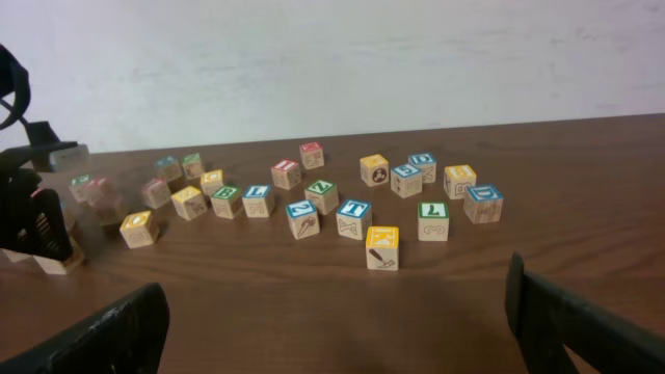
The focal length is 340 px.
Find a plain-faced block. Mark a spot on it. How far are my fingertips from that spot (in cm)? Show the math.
Where the fingertips would meet: pixel (328, 309), depth: about 9.5 cm
Plain-faced block: pixel (483, 201), depth: about 35.2 cm
Ahead = object depth - fingertip depth = 35.2 - 9.5 = 25.7 cm
Right of the fingertips: about 16.2 cm
Down from the fingertips: about -1.9 cm
Distance = sqrt(ahead^2 + right^2 + down^2) = sqrt(25.7^2 + 16.2^2 + (-1.9)^2) = 30.4 cm
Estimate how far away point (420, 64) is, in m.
0.544
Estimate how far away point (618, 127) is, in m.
0.518
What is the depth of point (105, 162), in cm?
64.8
